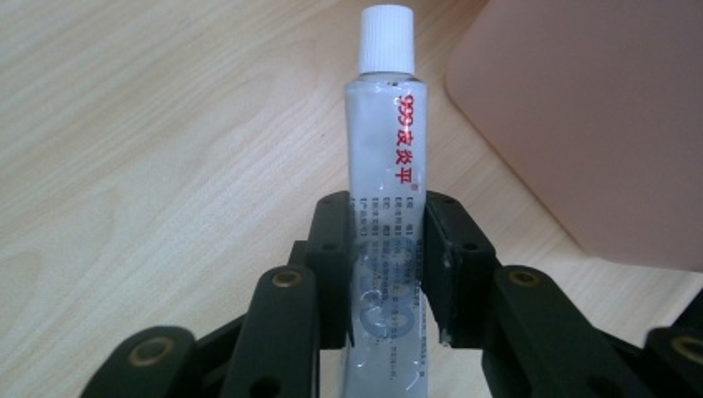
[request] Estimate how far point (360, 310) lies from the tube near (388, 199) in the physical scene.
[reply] about 2.9 centimeters
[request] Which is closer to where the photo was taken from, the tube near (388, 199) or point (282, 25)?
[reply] the tube near (388, 199)
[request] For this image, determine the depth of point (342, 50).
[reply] about 19.4 centimeters
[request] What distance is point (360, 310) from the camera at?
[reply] about 9.1 centimeters
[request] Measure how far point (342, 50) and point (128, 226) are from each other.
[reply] about 14.0 centimeters
